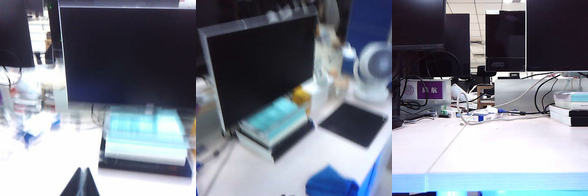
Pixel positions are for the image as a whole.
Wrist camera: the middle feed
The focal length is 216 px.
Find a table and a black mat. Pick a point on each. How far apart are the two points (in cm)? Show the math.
Table: at (257, 187), depth ≈ 77.4 cm
Black mat: at (353, 123), depth ≈ 112.4 cm
Difference across the image ≈ 46.2 cm
Depth difference = 112.4 - 77.4 = 35.0 cm
Straight-line distance = sqrt(difference across the image^2 + depth difference^2) = sqrt(46.2^2 + 35.0^2) = 58.0 cm
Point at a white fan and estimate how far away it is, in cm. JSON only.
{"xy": [376, 68], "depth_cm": 107.6}
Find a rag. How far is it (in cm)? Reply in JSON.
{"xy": [332, 189], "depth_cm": 75.7}
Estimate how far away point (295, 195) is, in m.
0.755
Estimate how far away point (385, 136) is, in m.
1.057
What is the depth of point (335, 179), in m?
0.771
